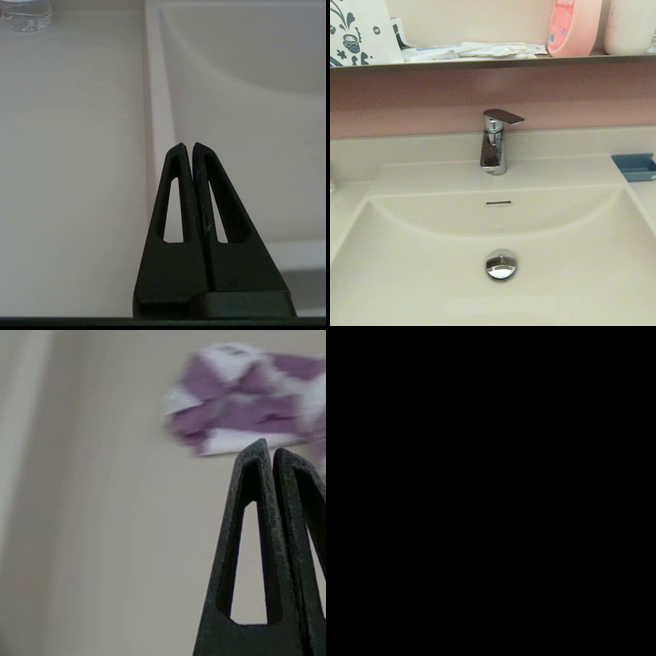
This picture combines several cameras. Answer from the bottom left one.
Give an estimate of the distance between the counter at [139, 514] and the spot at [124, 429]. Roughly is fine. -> 7 cm.
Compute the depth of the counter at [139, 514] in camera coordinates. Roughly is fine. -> 29 cm.
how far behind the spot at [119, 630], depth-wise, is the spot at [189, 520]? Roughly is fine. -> 4 cm.
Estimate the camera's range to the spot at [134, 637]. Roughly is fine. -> 24 cm.
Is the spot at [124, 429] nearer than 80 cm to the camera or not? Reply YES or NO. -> YES.
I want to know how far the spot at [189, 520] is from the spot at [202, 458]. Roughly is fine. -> 5 cm.
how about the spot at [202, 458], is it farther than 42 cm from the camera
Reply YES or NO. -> NO.
